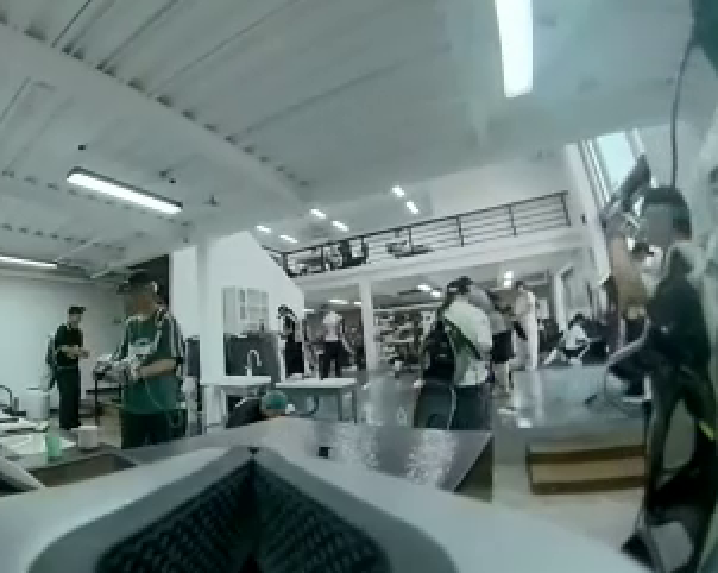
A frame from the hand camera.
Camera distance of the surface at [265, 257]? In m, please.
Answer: around 4.534 meters
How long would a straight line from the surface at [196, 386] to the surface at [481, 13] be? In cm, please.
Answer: around 436.4 centimeters
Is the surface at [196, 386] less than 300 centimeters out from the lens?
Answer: no
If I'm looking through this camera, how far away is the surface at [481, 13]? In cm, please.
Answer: around 169.8 centimeters
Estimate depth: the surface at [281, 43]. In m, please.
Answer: around 1.750 meters
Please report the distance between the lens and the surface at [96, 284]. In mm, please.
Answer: around 4194 millimeters
